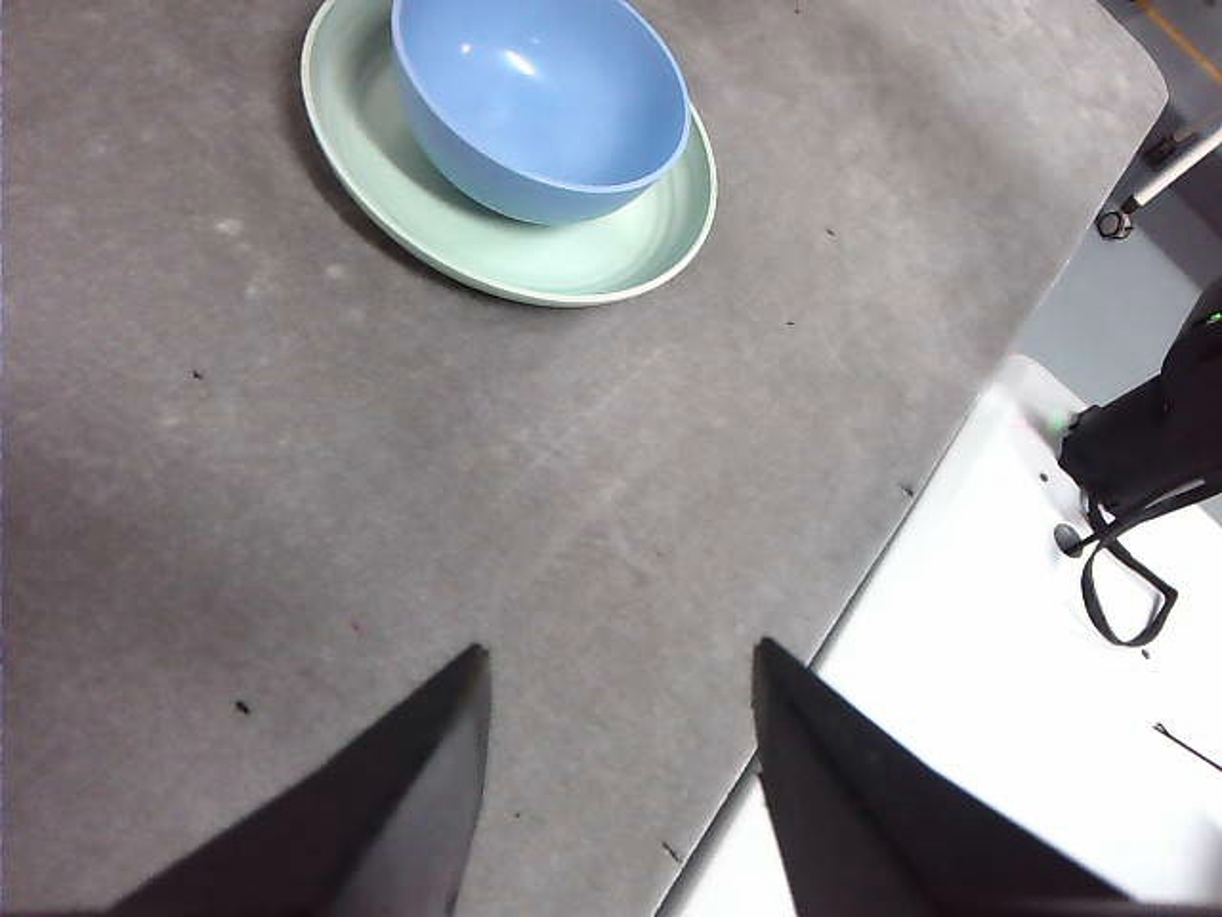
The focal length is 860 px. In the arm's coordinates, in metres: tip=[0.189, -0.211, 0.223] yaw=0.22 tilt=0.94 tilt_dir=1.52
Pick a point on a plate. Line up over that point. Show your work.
Plate: pixel (617, 256)
Going straight down, the gripper lands at: (418, 842)
Gap right in the image ≈ 0.063 m
Gap up in the image ≈ 0.265 m
Image right, in the arm's axes = (cos(yaw), sin(yaw)) = (cos(0.22), sin(0.22)) = (0.976, 0.218)
Image up, in the arm's axes = (-sin(yaw), cos(yaw)) = (-0.218, 0.976)
Move = gap right × image right + gap up × image up = 0.063 × (0.976, 0.218) + 0.265 × (-0.218, 0.976) = (0.004, 0.272) m
Target = tip + move = (0.189, -0.211) + (0.004, 0.272) = (0.193, 0.061) m
Length of the move = √(0.004² + 0.272²) = 0.272 m
Lined up before moving (within 0.02 m)? 0.272 ≥ 0.02, so no
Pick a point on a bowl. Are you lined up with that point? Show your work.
Bowl: pixel (545, 104)
Going straight down, the gripper lands at: (418, 842)
Gap right in the image ≈ 0.020 m
Gap up in the image ≈ 0.344 m
Image right, in the arm's axes = (cos(yaw), sin(yaw)) = (cos(0.22), sin(0.22)) = (0.976, 0.218)
Image up, in the arm's axes = (-sin(yaw), cos(yaw)) = (-0.218, 0.976)
Move = gap right × image right + gap up × image up = 0.020 × (0.976, 0.218) + 0.344 × (-0.218, 0.976) = (-0.055, 0.340) m
Target = tip + move = (0.189, -0.211) + (-0.055, 0.340) = (0.134, 0.129) m
Length of the move = √((-0.055)² + 0.340²) = 0.344 m
Lined up (within 0.02 m)? 0.344 ≥ 0.02, so no
